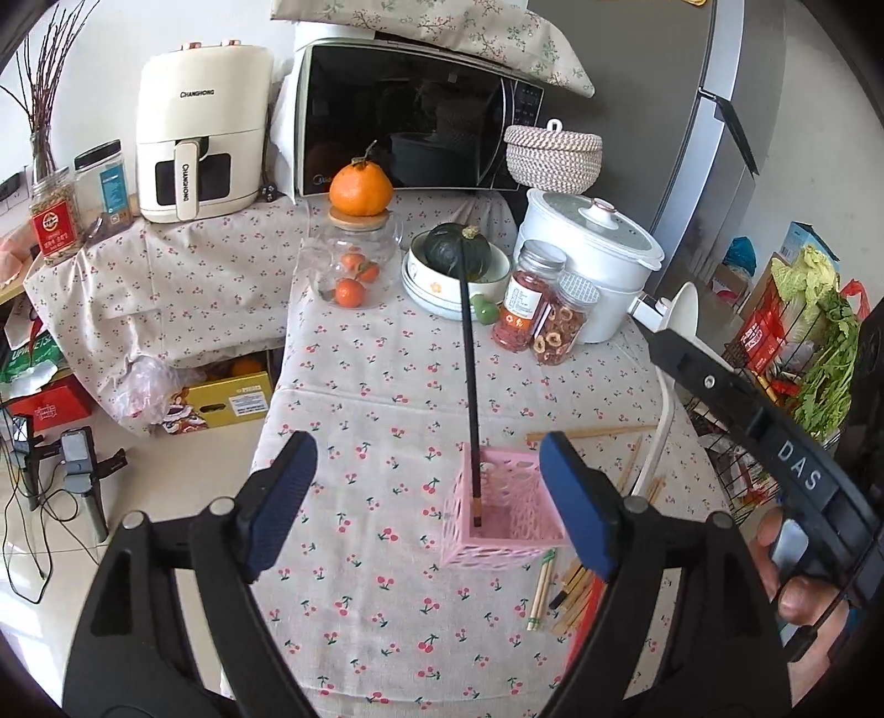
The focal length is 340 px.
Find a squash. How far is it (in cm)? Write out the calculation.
Location: (440, 245)
Edge pixels: (424, 244), (491, 257)
Span in the image = √((491 − 424)² + (257 − 244)²) = 68 px
Physical span ≈ 9.7 cm
Distance = focal length × physical span / span in the image = 340 × 9.7 / 68 = 48.5 cm
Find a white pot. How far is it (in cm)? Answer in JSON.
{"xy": [609, 250], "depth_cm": 37.1}
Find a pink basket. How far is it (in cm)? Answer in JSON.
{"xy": [520, 517], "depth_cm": 26.5}
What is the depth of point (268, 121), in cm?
45.1
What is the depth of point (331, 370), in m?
0.38
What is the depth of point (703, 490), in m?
0.32
